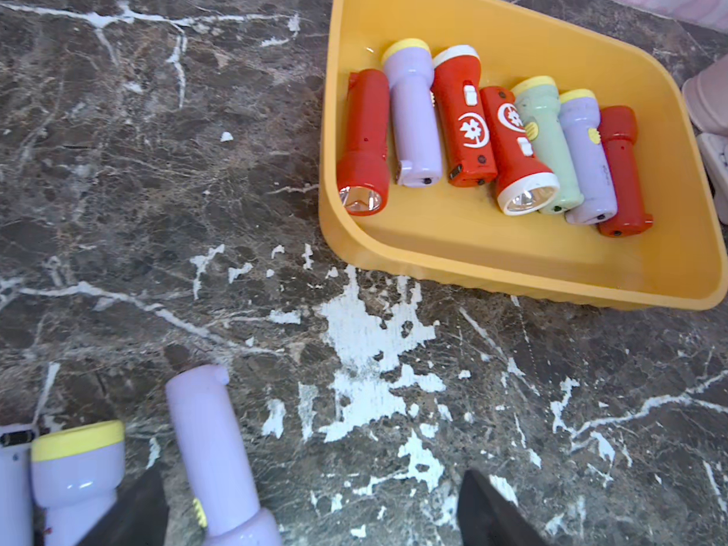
The distance between the camera and the lilac flashlight at (222,483) comes out to 22.4 centimetres.
Relative to the jaws, the side-to-side position of the lilac flashlight at (222,483) is 5.1 centimetres to the left.
